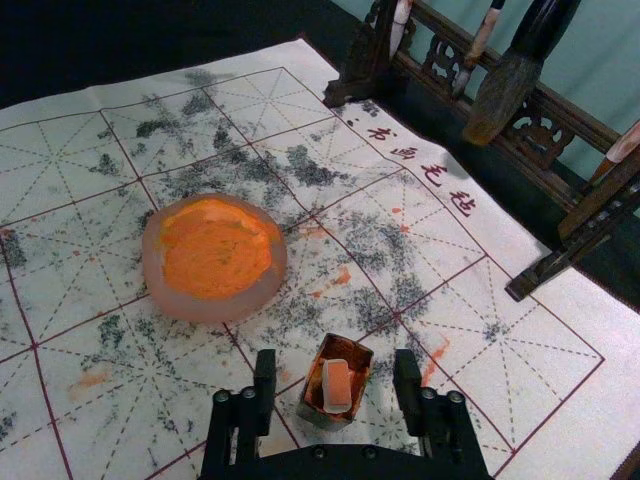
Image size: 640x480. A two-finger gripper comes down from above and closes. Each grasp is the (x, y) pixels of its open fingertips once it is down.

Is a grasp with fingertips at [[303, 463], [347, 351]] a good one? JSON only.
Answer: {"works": false, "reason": "blocked"}

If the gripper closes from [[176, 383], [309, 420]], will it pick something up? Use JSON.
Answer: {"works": false, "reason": "finger_hits_object"}

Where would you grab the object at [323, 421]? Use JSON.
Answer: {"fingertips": [[288, 374], [374, 410]]}

